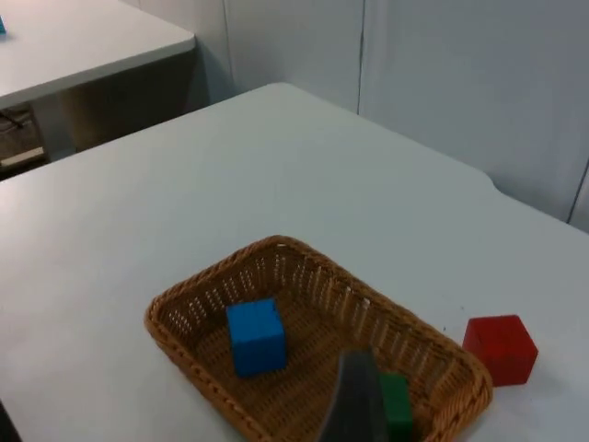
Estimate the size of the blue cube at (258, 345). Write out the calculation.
Real size ≈ 6.9 cm
Endpoints: (251, 302), (263, 372)
Size in pixels = sqrt((263 - 251)^2 + (372 - 302)^2) = 71 px
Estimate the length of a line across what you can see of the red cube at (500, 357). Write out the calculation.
Real size ≈ 6.5 cm
Endpoints: (497, 316), (503, 385)
Size in pixels = sqrt((503 - 497)^2 + (385 - 316)^2) = 69 px
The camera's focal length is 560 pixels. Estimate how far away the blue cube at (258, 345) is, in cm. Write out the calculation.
Distance = focal length * real size / size in pixels = 560 * 6.9 / 71 = 54.4 cm
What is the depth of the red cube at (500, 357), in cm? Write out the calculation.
Distance = focal length * real size / size in pixels = 560 * 6.5 / 69 = 52.8 cm
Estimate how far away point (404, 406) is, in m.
0.46
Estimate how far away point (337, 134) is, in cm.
94.8
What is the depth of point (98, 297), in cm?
64.9
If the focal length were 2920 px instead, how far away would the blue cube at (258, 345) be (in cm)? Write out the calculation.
Distance = focal length * real size / size in pixels = 2920 * 6.9 / 71 = 283.8 cm
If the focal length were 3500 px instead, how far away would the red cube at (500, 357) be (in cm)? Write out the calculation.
Distance = focal length * real size / size in pixels = 3500 * 6.5 / 69 = 329.7 cm
